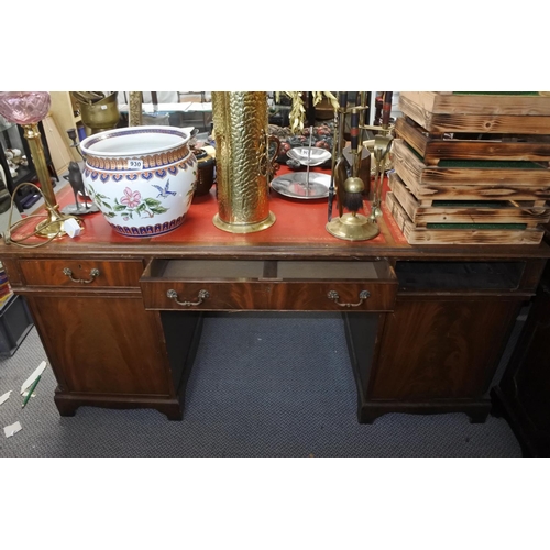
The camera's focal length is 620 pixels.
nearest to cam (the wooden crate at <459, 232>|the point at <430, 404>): The wooden crate at <459, 232>.
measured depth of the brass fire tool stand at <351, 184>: 1.66 m.
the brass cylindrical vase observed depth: 1.68 m.
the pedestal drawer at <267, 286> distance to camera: 1.63 m.
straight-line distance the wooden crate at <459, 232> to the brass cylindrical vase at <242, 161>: 0.61 m.
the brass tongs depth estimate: 1.70 m.
